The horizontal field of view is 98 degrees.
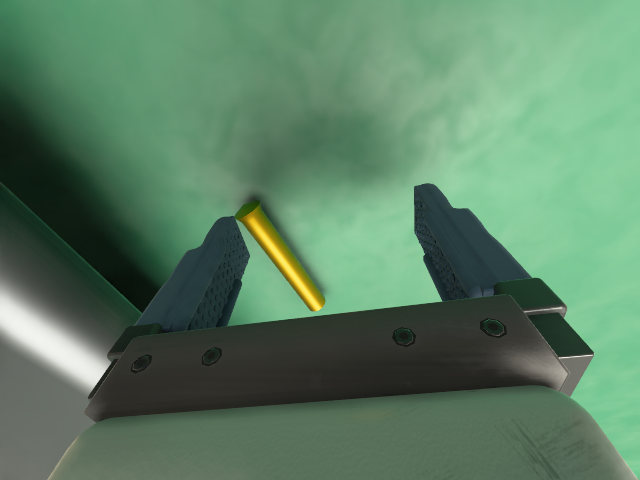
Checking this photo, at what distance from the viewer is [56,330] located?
13.0 centimetres

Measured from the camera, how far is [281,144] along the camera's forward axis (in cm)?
17.1

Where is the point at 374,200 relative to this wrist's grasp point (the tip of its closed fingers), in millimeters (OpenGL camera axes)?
(34, 18, -37)

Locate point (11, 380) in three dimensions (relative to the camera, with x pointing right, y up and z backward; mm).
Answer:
(-154, -70, -139)

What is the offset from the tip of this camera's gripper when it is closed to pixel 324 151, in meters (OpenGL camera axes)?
(0.000, 0.046, -0.019)

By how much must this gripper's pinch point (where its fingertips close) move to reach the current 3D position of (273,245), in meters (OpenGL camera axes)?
(-0.035, -0.013, -0.039)

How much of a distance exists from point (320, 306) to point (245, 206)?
10.1 centimetres

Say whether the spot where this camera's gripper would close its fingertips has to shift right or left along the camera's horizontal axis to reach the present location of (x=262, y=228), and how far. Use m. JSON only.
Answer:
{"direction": "left", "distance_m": 0.041}

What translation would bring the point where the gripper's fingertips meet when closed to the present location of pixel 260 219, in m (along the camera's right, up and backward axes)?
(-0.042, 0.004, -0.030)

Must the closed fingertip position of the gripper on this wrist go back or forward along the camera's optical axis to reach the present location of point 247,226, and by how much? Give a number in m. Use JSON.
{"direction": "forward", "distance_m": 0.030}

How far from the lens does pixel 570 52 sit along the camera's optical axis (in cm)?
14.2

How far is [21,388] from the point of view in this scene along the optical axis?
0.471ft

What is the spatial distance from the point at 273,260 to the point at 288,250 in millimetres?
13

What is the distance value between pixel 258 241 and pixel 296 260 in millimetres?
33

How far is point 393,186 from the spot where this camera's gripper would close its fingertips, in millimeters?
61

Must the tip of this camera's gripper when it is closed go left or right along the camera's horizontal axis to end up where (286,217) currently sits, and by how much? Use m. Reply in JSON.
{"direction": "left", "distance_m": 0.027}

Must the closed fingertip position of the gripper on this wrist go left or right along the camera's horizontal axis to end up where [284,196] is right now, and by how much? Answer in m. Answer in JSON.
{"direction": "left", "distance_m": 0.027}

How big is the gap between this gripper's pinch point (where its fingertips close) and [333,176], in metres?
0.043

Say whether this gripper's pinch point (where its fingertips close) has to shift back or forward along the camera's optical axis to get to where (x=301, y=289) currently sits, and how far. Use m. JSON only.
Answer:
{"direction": "forward", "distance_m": 0.061}

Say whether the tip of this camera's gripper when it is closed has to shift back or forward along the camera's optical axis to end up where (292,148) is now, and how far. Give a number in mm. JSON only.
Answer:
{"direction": "forward", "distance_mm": 19}
